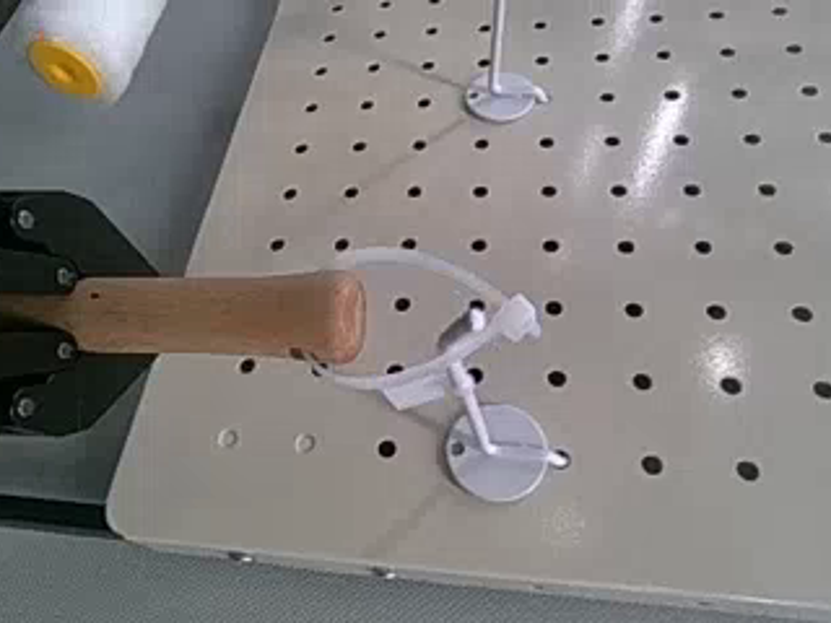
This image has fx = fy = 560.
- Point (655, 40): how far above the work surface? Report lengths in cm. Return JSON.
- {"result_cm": 0.0}
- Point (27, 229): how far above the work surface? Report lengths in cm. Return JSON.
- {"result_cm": 12.0}
